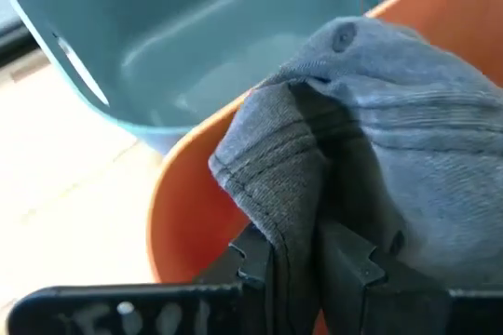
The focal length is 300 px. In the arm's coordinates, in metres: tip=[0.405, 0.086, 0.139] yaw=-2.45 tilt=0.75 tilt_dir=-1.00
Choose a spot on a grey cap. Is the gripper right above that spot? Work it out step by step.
Grey cap: at (285, 186)
Where the gripper would land: (296, 223)
Error right in the image ≈ -0.008 m
Error up in the image ≈ 0.004 m
Image right, in the arm's axes = (cos(yaw), sin(yaw)) = (cos(-2.45), sin(-2.45)) = (-0.770, -0.638)
Image up, in the arm's axes = (-sin(yaw), cos(yaw)) = (0.638, -0.770)
Move = error right × image right + error up × image up = -0.008 × (-0.770, -0.638) + 0.004 × (0.638, -0.770) = (0.009, 0.002) m
New position = tip + move = (0.405, 0.086) + (0.009, 0.002) = (0.414, 0.088) m
Distance to move = √(0.009² + 0.002²) = 0.009 m
Lined up (within 0.02 m)? 0.009 < 0.02, so yes
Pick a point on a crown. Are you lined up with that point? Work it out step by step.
Crown: at (453, 102)
Where the gripper would land: (296, 223)
Error right in the image ≈ 0.039 m
Error up in the image ≈ 0.027 m
Image right, in the arm's axes = (cos(yaw), sin(yaw)) = (cos(-2.45), sin(-2.45)) = (-0.770, -0.638)
Image up, in the arm's axes = (-sin(yaw), cos(yaw)) = (0.638, -0.770)
Move = error right × image right + error up × image up = 0.039 × (-0.770, -0.638) + 0.027 × (0.638, -0.770) = (-0.013, -0.046) m
New position = tip + move = (0.405, 0.086) + (-0.013, -0.046) = (0.392, 0.040) m
Distance to move = √((-0.013)² + (-0.046)²) = 0.048 m
Lined up (within 0.02 m)? 0.048 ≥ 0.02, so no
